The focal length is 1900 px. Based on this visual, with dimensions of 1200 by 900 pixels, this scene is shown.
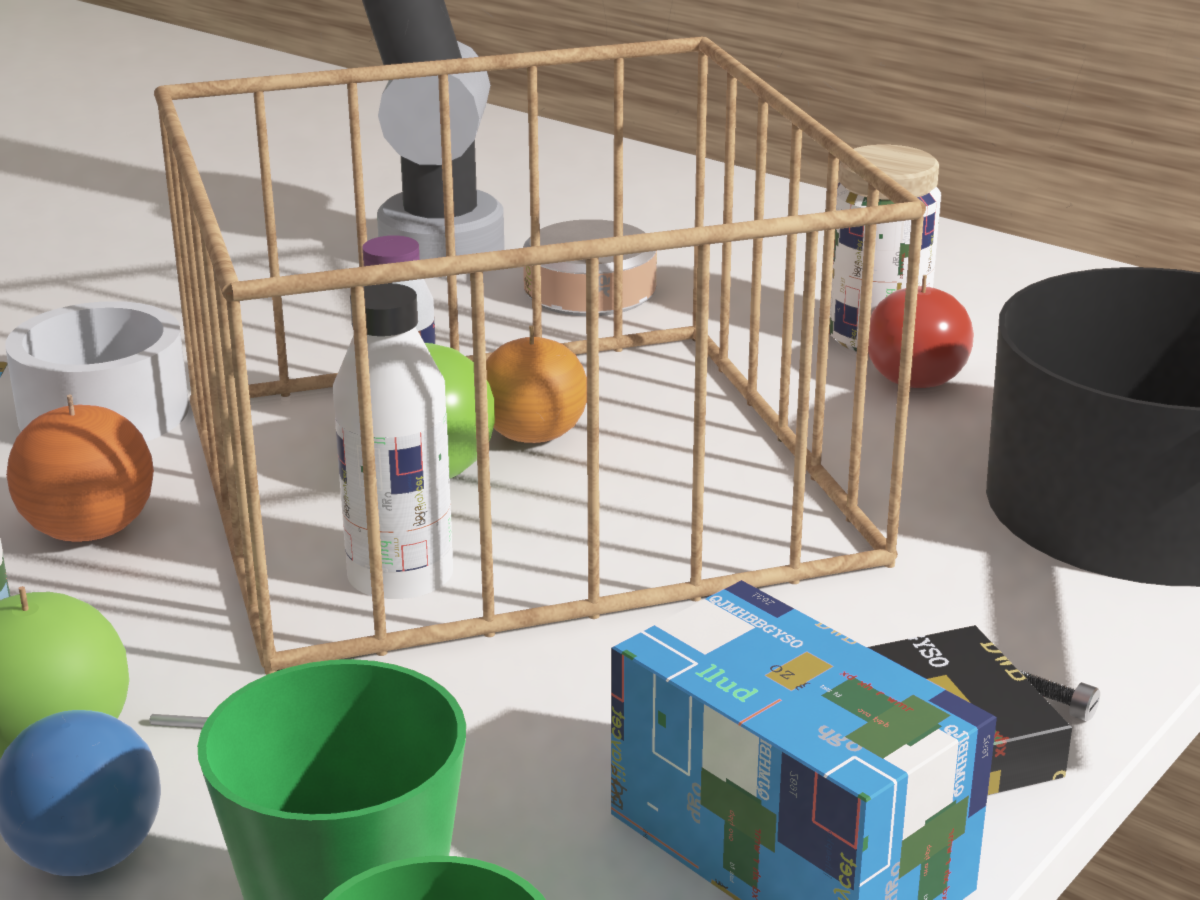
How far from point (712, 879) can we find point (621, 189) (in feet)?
1.605

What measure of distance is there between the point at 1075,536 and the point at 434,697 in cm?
37.6

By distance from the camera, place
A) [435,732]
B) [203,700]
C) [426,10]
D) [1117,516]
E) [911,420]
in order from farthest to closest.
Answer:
[426,10] > [911,420] > [1117,516] > [203,700] > [435,732]

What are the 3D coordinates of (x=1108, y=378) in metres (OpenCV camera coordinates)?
(0.277, -0.039, 1.032)

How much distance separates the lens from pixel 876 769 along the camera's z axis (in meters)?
0.649

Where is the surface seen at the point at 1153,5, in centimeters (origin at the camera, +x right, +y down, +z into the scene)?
(34.5, -27.7, 118.2)

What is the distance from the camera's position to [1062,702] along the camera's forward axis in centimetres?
81.1

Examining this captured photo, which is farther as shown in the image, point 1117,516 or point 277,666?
point 1117,516

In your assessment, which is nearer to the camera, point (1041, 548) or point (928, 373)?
point (1041, 548)

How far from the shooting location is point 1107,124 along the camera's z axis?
1231 millimetres

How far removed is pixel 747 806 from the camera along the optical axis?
2.246ft

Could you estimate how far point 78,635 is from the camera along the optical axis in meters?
0.760

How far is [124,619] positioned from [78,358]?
258mm

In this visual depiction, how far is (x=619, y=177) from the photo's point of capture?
1088mm

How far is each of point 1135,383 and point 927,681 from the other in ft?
1.306

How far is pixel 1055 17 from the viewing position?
4.022ft

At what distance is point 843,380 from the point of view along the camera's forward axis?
110.4 centimetres
